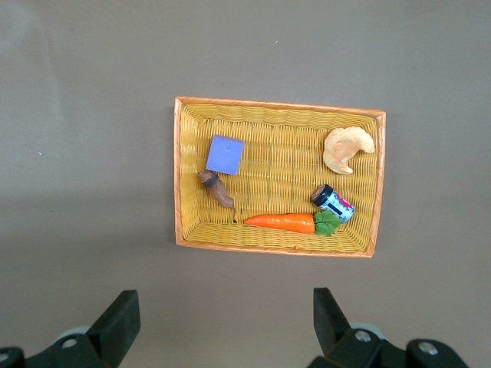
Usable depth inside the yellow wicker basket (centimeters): 6.5cm
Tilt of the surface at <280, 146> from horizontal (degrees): 3°
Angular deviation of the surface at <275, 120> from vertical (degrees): 27°
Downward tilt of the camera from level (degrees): 83°
